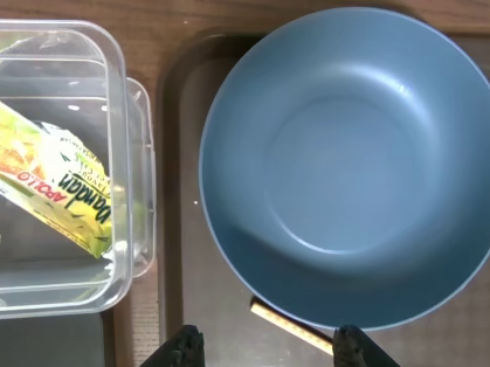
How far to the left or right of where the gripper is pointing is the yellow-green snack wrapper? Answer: 15.3 centimeters left
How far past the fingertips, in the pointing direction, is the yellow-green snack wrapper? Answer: around 16.4 centimeters
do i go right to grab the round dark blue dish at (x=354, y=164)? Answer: yes
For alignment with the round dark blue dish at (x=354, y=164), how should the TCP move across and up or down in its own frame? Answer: 6.7 centimeters right; 2.1 centimeters down
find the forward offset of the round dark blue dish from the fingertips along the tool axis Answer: around 19.9 centimeters
